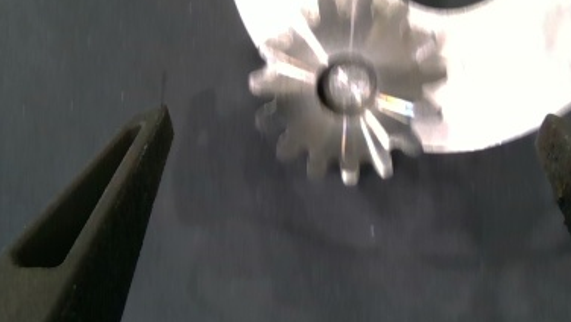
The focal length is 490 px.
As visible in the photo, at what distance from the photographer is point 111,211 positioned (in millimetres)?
90

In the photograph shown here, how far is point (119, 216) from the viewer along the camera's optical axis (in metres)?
0.094

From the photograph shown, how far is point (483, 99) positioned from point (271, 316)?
11.2 centimetres

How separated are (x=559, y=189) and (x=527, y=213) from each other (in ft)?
0.228

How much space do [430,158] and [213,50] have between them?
0.083 meters

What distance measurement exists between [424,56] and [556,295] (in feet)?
0.388

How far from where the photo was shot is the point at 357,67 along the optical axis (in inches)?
5.00

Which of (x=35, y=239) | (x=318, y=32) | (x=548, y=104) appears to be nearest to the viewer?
(x=35, y=239)

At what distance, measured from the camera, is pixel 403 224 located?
0.583 ft

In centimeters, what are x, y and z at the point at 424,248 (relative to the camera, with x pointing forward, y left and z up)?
(18.0, -5.1, -3.2)

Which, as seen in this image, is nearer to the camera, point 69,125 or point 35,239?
point 35,239

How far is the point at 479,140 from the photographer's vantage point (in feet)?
0.524

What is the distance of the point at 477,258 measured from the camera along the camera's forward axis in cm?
18.0

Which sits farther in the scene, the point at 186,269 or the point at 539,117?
the point at 186,269

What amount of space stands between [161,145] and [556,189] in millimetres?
93

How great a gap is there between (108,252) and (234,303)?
10.9 cm

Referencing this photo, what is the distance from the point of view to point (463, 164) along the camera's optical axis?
0.170m

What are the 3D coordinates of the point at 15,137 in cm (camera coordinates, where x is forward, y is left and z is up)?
(17.5, 9.3, 0.8)

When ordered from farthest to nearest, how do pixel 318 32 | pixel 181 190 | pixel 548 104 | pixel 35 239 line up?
pixel 181 190 > pixel 548 104 > pixel 318 32 > pixel 35 239

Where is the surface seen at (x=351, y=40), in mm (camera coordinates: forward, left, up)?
(124, -17, 31)

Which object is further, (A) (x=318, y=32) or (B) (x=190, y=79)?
(B) (x=190, y=79)

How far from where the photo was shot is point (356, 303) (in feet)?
0.617

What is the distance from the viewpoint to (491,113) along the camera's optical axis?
0.156 metres
